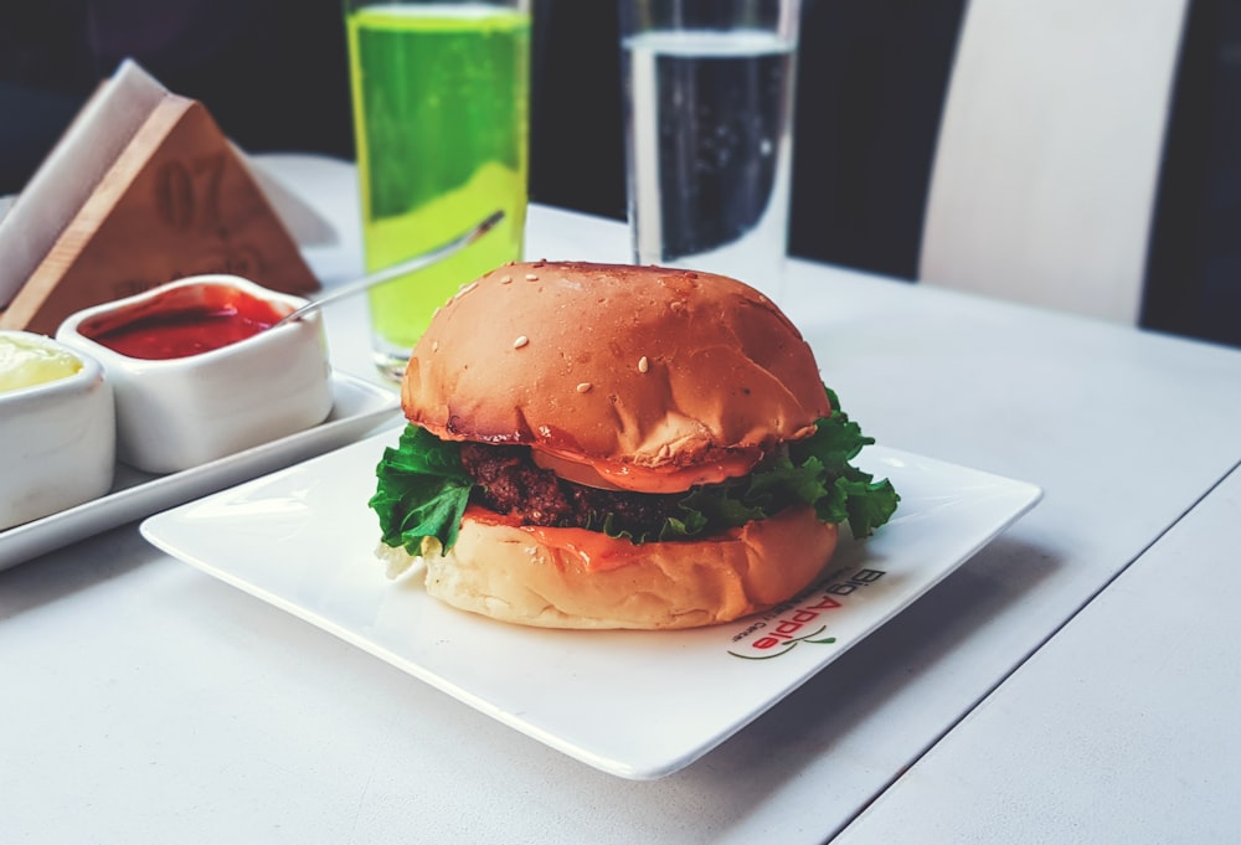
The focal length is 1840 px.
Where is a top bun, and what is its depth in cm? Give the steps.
Pixel: (617, 366)
Edges: (412, 355), (822, 385)
Size in pixels = √((822 - 412)² + (385 - 355)²) = 411 px
Actual size ≈ 11.0 cm
Depth = focal length × actual size / size in pixels = 1840 × 11.0 / 411 = 49.2 cm
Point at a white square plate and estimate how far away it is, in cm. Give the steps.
Pixel: (557, 666)
Edges: (142, 530), (1016, 518)
Size in pixels = √((1016 - 142)² + (530 - 518)²) = 874 px
Actual size ≈ 23.3 cm
Depth = focal length × actual size / size in pixels = 1840 × 23.3 / 874 = 49.1 cm
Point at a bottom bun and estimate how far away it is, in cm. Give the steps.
Pixel: (637, 582)
Edges: (428, 582), (830, 556)
Size in pixels = √((830 - 428)² + (582 - 556)²) = 403 px
Actual size ≈ 10.6 cm
Depth = focal length × actual size / size in pixels = 1840 × 10.6 / 403 = 48.4 cm
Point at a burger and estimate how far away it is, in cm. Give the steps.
Pixel: (619, 452)
Edges: (389, 448), (891, 485)
Size in pixels = √((891 - 389)² + (485 - 448)²) = 503 px
Actual size ≈ 13.5 cm
Depth = focal length × actual size / size in pixels = 1840 × 13.5 / 503 = 49.4 cm
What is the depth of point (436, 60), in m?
0.667
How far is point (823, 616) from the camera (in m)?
0.489
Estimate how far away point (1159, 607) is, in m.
0.521
